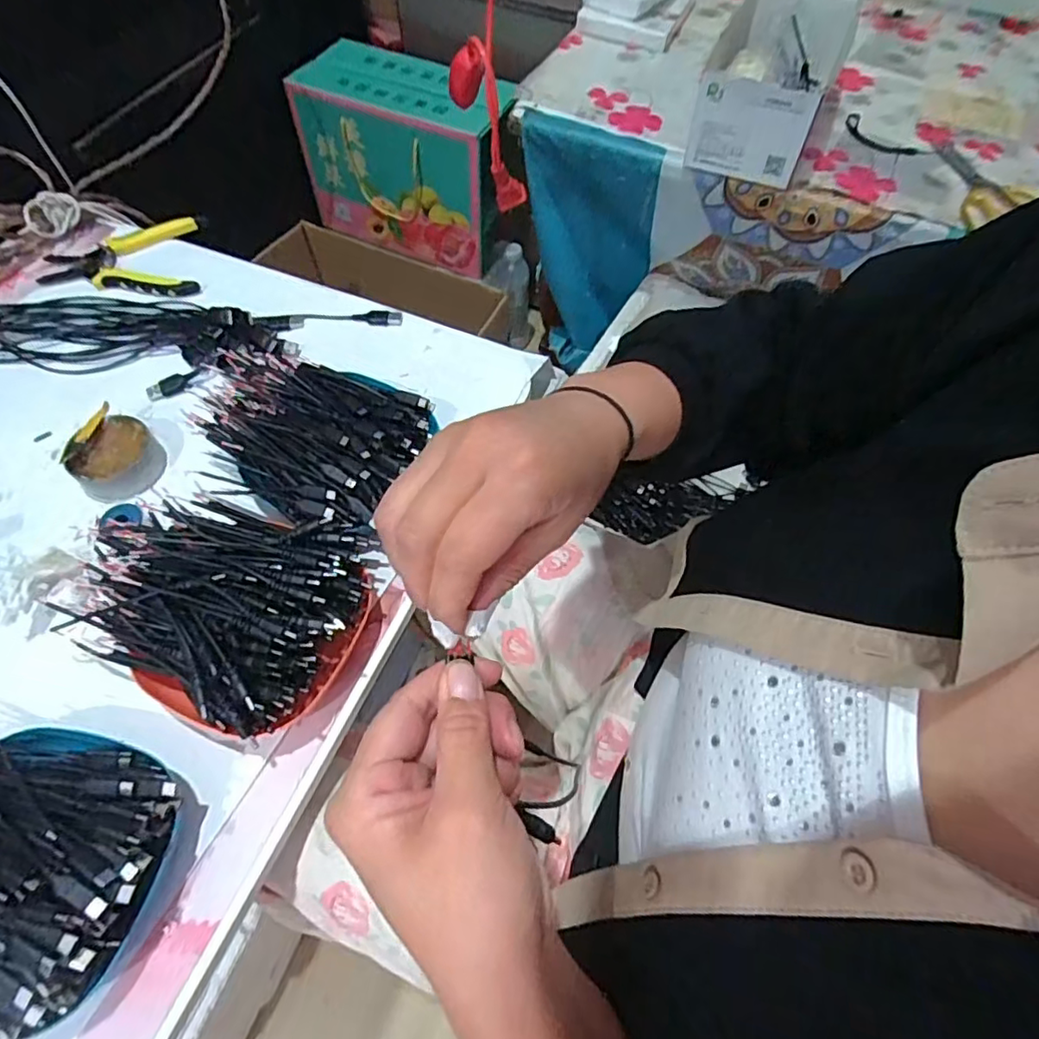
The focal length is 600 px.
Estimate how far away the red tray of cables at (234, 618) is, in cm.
39.5
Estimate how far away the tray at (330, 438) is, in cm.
47.0
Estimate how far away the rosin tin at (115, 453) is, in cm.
48.0
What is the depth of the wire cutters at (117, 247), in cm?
60.8
